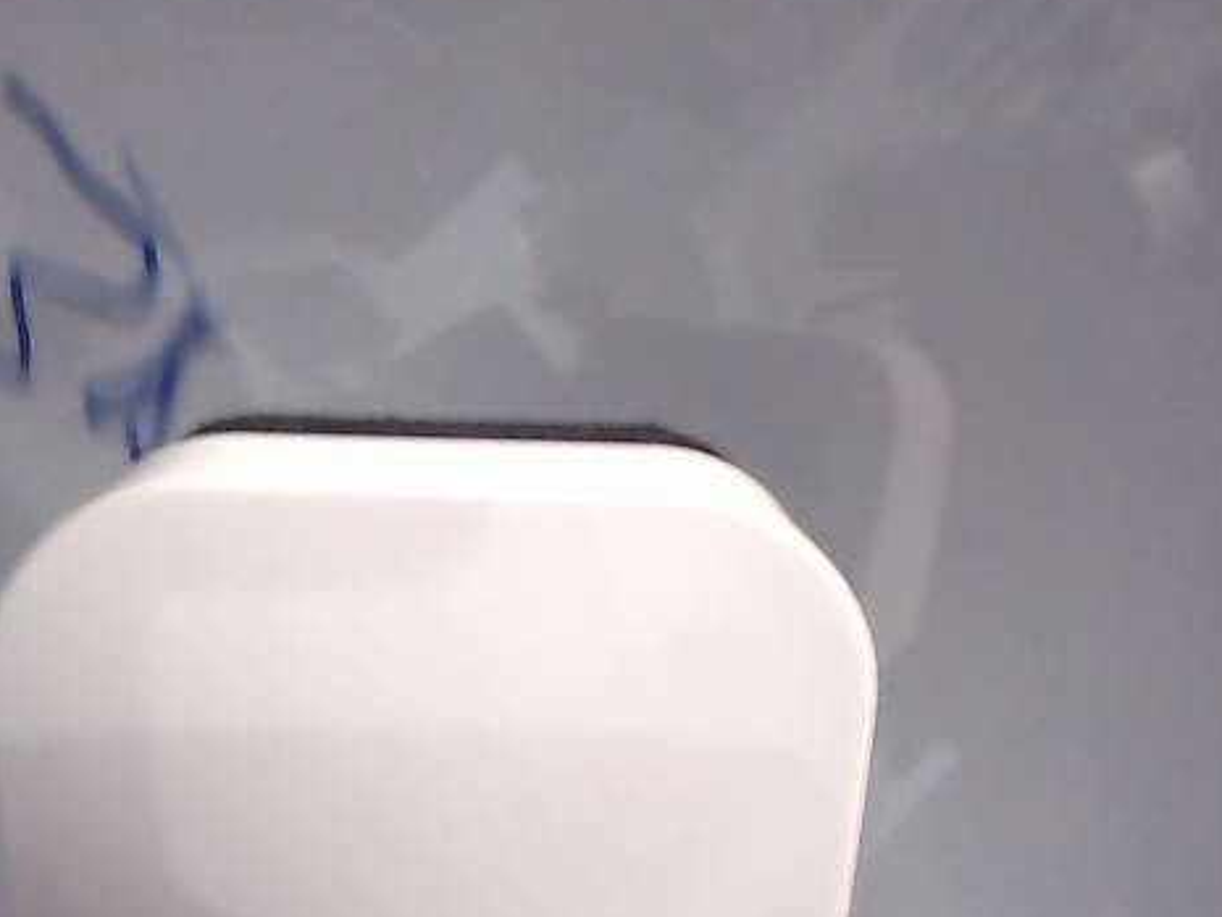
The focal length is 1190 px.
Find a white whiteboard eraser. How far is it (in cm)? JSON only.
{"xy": [434, 828], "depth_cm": 8.4}
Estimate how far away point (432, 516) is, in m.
0.079
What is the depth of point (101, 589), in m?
0.079
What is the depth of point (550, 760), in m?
0.083
